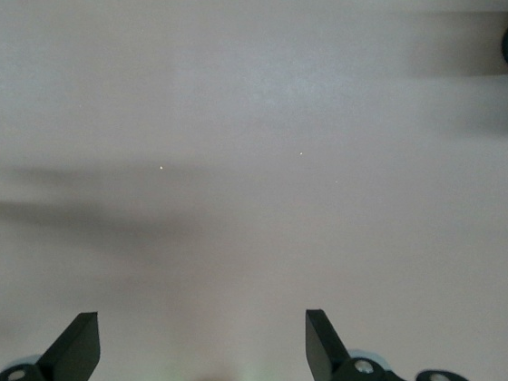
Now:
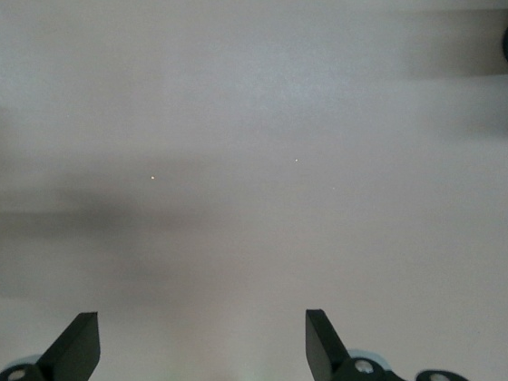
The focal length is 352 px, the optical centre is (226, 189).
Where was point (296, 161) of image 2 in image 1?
[300, 154]
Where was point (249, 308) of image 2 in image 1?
[251, 299]
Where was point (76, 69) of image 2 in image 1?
[89, 60]
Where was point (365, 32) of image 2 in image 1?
[369, 30]
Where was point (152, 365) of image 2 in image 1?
[155, 353]
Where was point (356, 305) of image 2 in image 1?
[356, 297]
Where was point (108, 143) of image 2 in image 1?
[118, 133]
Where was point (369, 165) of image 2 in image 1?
[371, 160]
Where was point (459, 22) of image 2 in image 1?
[460, 23]
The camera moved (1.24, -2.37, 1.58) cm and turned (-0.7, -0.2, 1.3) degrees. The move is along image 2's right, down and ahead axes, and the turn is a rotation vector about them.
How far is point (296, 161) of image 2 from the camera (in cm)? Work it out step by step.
Match in image 1: (300, 154)
Lens distortion: small
With the camera's turn undone = (300, 154) rotated by (0.7, 0.2, -1.3) degrees = (301, 148)
Parallax in y = 148 - 161 = -13 px
Pixels from centre = 148 - 189 = -41 px
Depth = (focal length * move down - pixels from centre * move ahead) / parallax = (352 * (-2.37) - (-41) * 1.58) / (-13) = (-834.24 - (-64.78)) / (-13) = -769.46 / (-13) = 59.2 cm
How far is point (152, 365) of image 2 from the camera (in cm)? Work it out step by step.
Match in image 1: (155, 353)
Lens distortion: small
With the camera's turn undone = (155, 353) rotated by (0.7, 0.2, -1.3) degrees = (160, 349)
Parallax in y = 349 - 365 = -16 px
Pixels from centre = 349 - 189 = 160 px
Depth = (focal length * move down - pixels from centre * move ahead) / parallax = (352 * (-2.37) - 160 * 1.58) / (-16) = (-834.24 - 252.8) / (-16) = -1087.04 / (-16) = 67.9 cm
